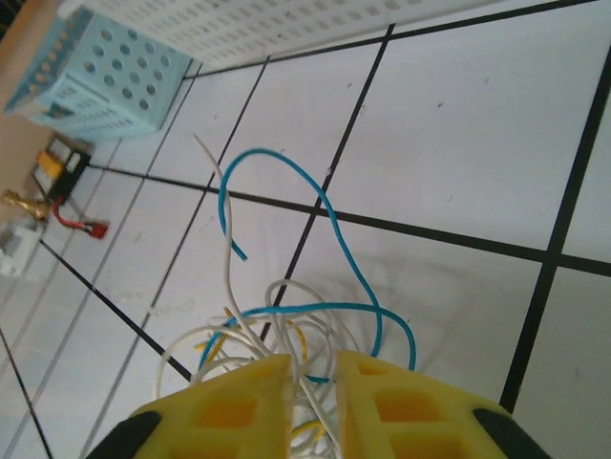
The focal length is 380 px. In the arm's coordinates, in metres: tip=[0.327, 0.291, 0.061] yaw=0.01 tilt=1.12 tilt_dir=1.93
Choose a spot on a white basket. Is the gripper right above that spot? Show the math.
White basket: at (220, 32)
Spot straight below the gripper: (398, 395)
Offset right in the image ≈ -0.063 m
Offset up in the image ≈ 0.208 m
Image right, in the arm's axes = (cos(yaw), sin(yaw)) = (cos(0.01), sin(0.01)) = (1.000, 0.010)
Image up, in the arm's axes = (-sin(yaw), cos(yaw)) = (-0.010, 1.000)
Move = offset right × image right + offset up × image up = -0.063 × (1.000, 0.010) + 0.208 × (-0.010, 1.000) = (-0.065, 0.207) m
Goal = tip + move = (0.327, 0.291) + (-0.065, 0.207) = (0.262, 0.498) m
Length of the move = √((-0.065)² + 0.207²) = 0.217 m
Lined up (within 0.02 m)? 0.217 ≥ 0.02, so no
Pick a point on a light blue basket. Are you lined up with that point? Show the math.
Light blue basket: at (100, 81)
Spot straight below the gripper: (398, 395)
Offset right in the image ≈ -0.180 m
Offset up in the image ≈ 0.234 m
Image right, in the arm's axes = (cos(yaw), sin(yaw)) = (cos(0.01), sin(0.01)) = (1.000, 0.010)
Image up, in the arm's axes = (-sin(yaw), cos(yaw)) = (-0.010, 1.000)
Move = offset right × image right + offset up × image up = -0.180 × (1.000, 0.010) + 0.234 × (-0.010, 1.000) = (-0.182, 0.232) m
Goal = tip + move = (0.327, 0.291) + (-0.182, 0.232) = (0.145, 0.523) m
Length of the move = √((-0.182)² + 0.232²) = 0.295 m
Lined up (within 0.02 m)? 0.295 ≥ 0.02, so no
